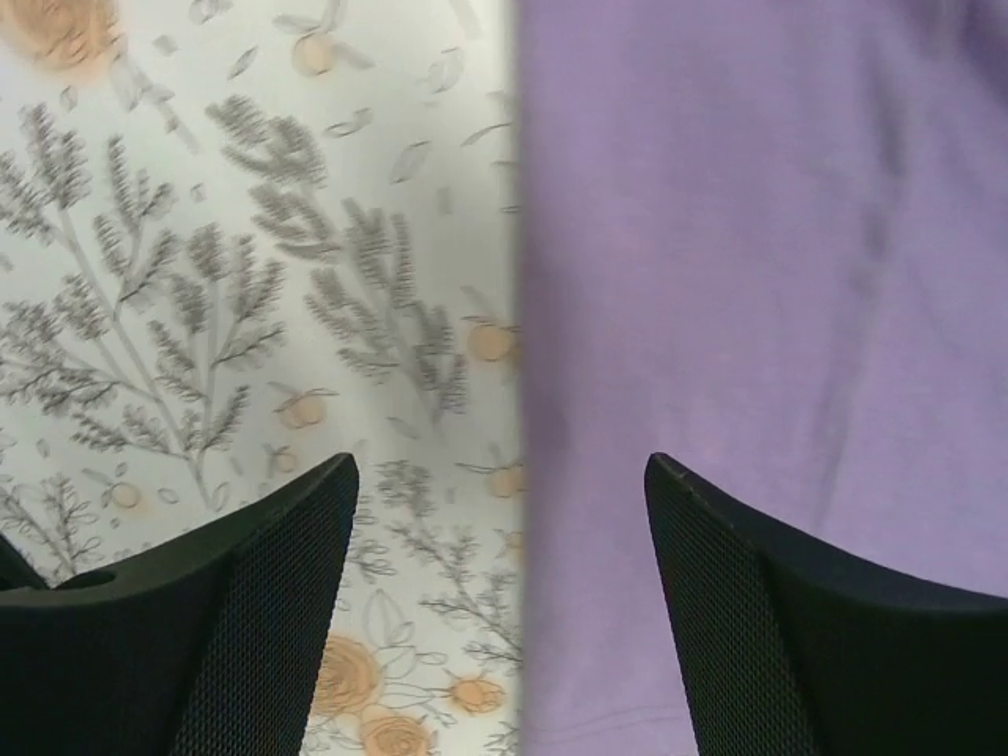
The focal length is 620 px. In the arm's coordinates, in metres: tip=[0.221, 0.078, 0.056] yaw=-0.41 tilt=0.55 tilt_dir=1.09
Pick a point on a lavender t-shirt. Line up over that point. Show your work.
Lavender t-shirt: pixel (764, 276)
Spot straight below the gripper: (494, 401)
Gap right in the image ~ 0.078 m
Gap up in the image ~ 0.039 m
Image right, in the arm's axes = (cos(yaw), sin(yaw)) = (cos(-0.41), sin(-0.41)) = (0.917, -0.399)
Image up, in the arm's axes = (-sin(yaw), cos(yaw)) = (0.399, 0.917)
Move = gap right * image right + gap up * image up = 0.078 * (0.917, -0.399) + 0.039 * (0.399, 0.917) = (0.087, 0.005) m
Goal = tip + move = (0.221, 0.078) + (0.087, 0.005) = (0.308, 0.083) m
Length of the move = sqrt(0.087**2 + 0.005**2) = 0.087 m
Lined up to begin with (within 0.02 m)? 0.087 >= 0.02, so no
